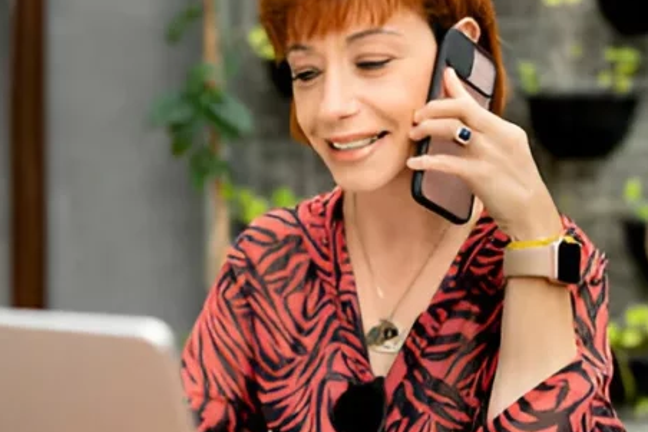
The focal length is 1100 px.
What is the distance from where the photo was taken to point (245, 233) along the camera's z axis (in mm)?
1389

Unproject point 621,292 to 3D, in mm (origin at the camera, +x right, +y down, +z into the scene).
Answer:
(704, 181, 2606)

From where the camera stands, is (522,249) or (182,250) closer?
(522,249)

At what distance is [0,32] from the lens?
2890 mm

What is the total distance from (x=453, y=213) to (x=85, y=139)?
1.83m

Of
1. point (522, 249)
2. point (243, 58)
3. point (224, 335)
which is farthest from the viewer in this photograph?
point (243, 58)

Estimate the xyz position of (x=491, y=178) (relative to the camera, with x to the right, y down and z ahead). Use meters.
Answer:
(0.17, -0.04, 1.09)

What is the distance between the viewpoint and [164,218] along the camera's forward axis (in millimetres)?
2832

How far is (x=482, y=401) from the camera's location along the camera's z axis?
1.21 metres

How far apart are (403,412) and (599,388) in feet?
0.75

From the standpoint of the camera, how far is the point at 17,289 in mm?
2887

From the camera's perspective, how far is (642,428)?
99.0 inches

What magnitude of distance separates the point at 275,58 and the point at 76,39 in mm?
1654

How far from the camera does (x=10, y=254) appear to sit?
2.93 meters

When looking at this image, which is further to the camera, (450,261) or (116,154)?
(116,154)

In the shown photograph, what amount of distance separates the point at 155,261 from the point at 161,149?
287 millimetres

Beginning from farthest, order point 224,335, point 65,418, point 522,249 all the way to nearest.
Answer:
point 224,335
point 522,249
point 65,418

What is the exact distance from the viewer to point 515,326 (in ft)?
3.58

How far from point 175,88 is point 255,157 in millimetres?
275

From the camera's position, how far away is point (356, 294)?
1.29 metres

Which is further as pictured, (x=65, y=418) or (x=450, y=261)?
(x=450, y=261)

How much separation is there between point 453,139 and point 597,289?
23cm

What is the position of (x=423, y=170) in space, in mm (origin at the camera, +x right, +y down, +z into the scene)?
(105, -48, 1166)
